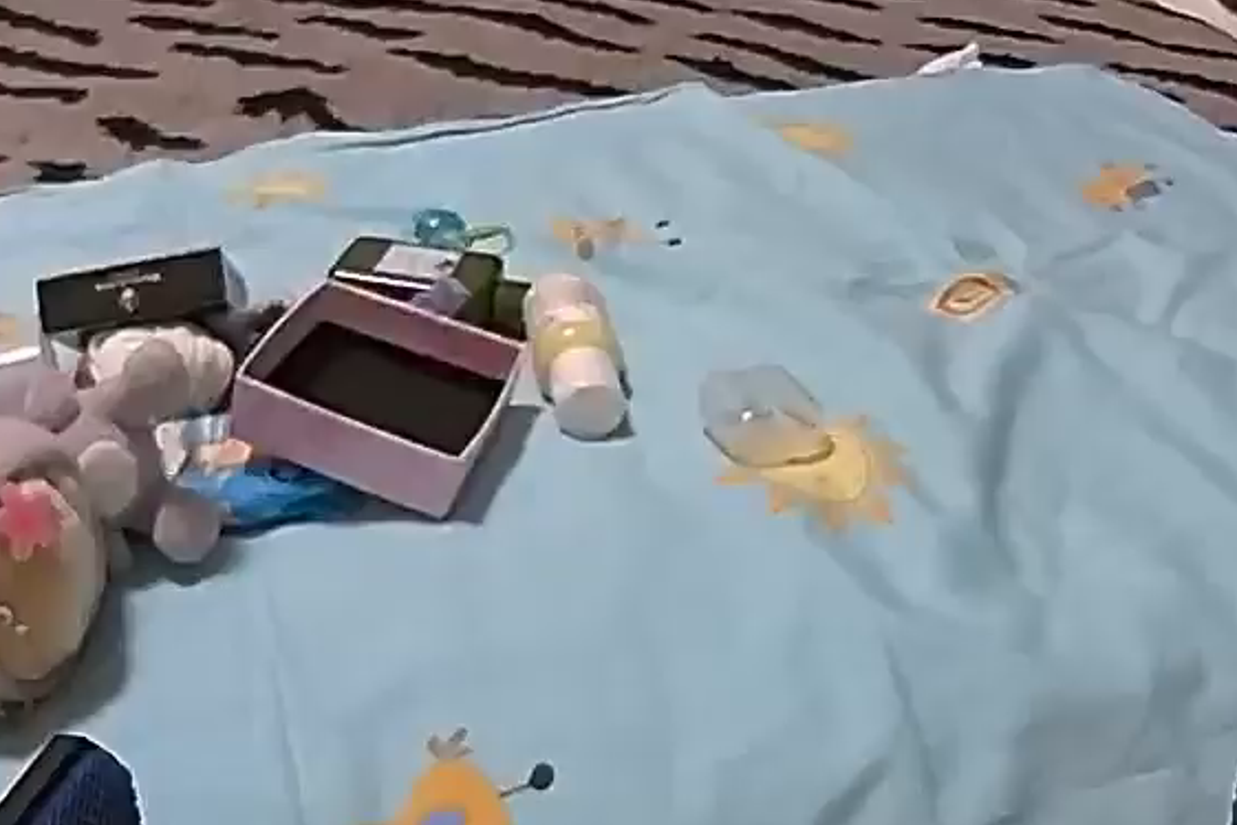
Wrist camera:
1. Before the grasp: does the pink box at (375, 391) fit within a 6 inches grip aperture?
yes
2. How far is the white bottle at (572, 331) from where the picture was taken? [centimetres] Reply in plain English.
Measured from the camera, the white bottle at (572, 331) is 47.3 centimetres away.
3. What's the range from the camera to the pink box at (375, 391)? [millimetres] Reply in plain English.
Relative to the camera, the pink box at (375, 391) sits at a depth of 445 millimetres.
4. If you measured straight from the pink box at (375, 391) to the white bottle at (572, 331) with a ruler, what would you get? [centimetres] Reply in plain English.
The actual distance between the pink box at (375, 391) and the white bottle at (572, 331) is close to 7.3 centimetres.
